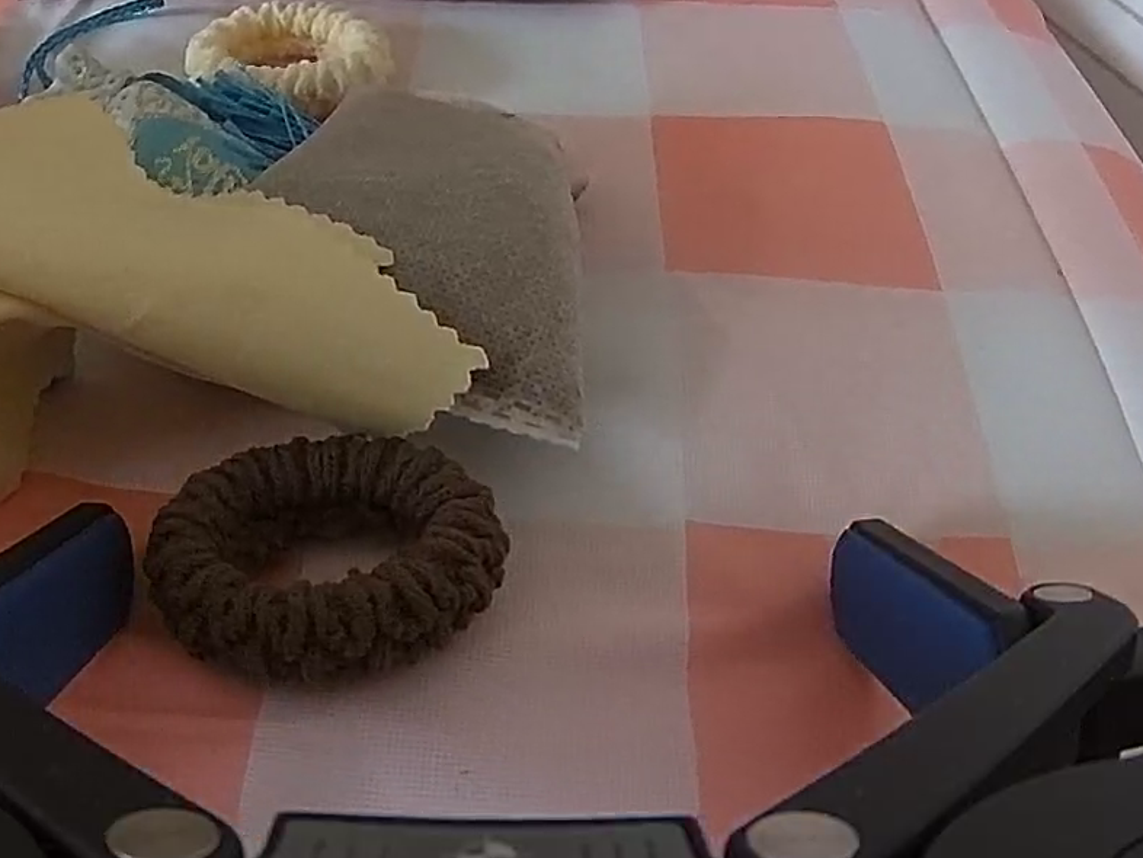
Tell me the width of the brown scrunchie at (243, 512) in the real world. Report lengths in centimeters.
Something like 4.7 cm.
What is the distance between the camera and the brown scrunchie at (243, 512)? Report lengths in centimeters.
Around 14.3 cm.
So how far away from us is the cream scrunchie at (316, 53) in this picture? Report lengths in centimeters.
Roughly 25.1 cm.
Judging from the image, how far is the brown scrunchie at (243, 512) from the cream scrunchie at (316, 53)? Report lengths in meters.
Somewhere around 0.137 m.
